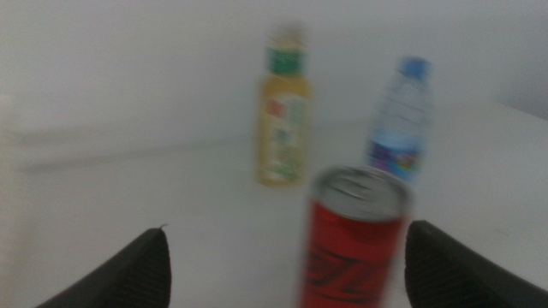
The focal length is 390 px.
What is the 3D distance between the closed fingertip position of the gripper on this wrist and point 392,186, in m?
0.117

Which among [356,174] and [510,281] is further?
[356,174]

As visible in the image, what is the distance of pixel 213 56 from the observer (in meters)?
0.551

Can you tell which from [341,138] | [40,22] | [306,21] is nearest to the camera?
[40,22]

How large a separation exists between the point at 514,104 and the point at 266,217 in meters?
0.698

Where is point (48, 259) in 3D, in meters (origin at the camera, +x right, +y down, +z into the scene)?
(-0.220, 0.099, 0.373)

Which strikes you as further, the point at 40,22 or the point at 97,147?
the point at 97,147

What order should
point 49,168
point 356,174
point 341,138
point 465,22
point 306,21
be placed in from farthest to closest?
point 465,22 > point 341,138 > point 306,21 > point 49,168 > point 356,174

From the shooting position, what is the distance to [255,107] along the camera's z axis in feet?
2.016

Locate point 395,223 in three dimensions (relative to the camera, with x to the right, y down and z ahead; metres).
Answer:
(0.059, 0.034, 0.195)

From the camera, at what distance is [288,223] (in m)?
0.426

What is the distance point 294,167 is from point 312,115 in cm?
19.7

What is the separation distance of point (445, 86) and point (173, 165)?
537 millimetres

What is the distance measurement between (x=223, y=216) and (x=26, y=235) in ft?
0.665

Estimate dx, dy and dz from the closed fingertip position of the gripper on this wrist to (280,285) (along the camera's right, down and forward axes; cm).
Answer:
(-0.2, 8.7, 22.8)

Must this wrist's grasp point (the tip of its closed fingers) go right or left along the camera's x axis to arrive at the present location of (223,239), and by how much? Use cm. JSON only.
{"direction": "left", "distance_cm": 6.0}

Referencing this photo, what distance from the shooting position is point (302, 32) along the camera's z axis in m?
0.586

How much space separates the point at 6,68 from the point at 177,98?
20.5 centimetres

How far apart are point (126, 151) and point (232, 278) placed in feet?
0.999

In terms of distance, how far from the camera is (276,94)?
1.440 feet

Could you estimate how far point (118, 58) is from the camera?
50.6 cm

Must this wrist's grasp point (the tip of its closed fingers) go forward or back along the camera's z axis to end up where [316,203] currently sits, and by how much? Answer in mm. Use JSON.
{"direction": "forward", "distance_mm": 87}

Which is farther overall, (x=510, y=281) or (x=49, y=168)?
(x=49, y=168)

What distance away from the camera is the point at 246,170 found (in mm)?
531

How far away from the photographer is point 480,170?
1.750ft

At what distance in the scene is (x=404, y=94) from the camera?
44.5 centimetres

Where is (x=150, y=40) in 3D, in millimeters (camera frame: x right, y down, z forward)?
(-168, -152, 510)
